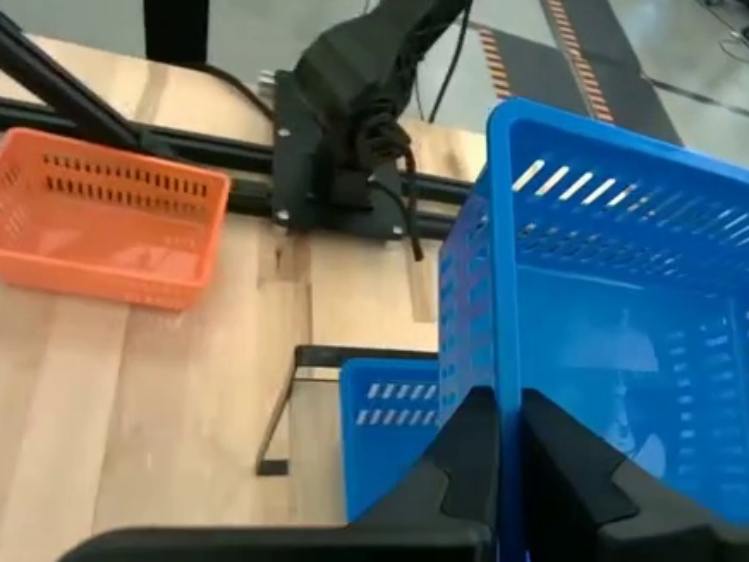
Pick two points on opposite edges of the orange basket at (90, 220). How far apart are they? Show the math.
True size ~ 11.6 cm
Edge pixels: (71, 293), (104, 149)
Apparent size = sqrt((104 - 71)**2 + (293 - 149)**2) = 148 px
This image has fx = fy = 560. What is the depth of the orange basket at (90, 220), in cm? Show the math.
Distance = focal length * true size / apparent size = 560 * 11.6 / 148 = 43.9 cm
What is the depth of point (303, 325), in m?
0.476
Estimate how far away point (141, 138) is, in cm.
43.9
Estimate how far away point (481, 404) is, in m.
0.095
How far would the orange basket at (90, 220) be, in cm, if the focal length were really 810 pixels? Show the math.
Distance = focal length * true size / apparent size = 810 * 11.6 / 148 = 63.5 cm
